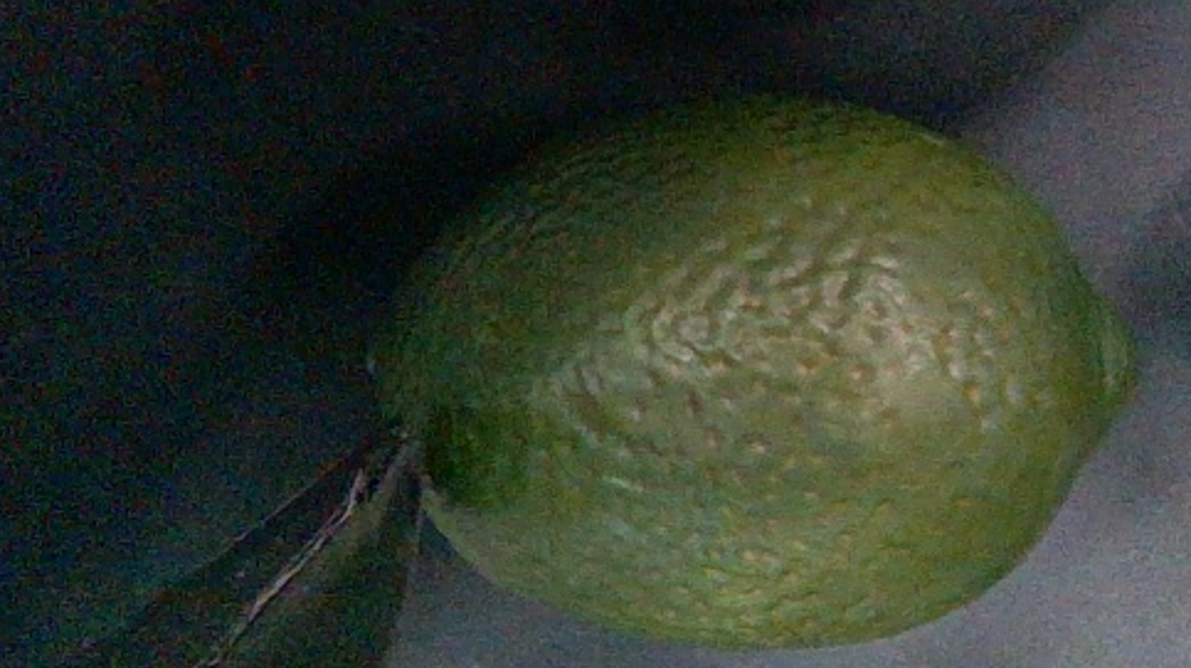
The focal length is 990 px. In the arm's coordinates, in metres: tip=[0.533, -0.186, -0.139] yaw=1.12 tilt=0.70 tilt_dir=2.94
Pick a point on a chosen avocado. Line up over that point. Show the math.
Chosen avocado: pixel (755, 366)
Where the gripper would land: (820, 463)
Offset right in the picture ≈ -0.006 m
Offset up in the picture ≈ 0.009 m
Picture right, in the arm's axes = (cos(yaw), sin(yaw)) = (cos(1.12), sin(1.12)) = (0.436, 0.900)
Picture up, in the arm's axes = (-sin(yaw), cos(yaw)) = (-0.900, 0.436)
Move = offset right × picture right + offset up × picture up = -0.006 × (0.436, 0.900) + 0.009 × (-0.900, 0.436) = (-0.011, -0.001) m
Target = tip + move = (0.533, -0.186) + (-0.011, -0.001) = (0.522, -0.187) m
Distance to move = √((-0.011)² + (-0.001)²) = 0.011 m
Lined up before the move (within 0.02 m)? 0.011 < 0.02, so yes
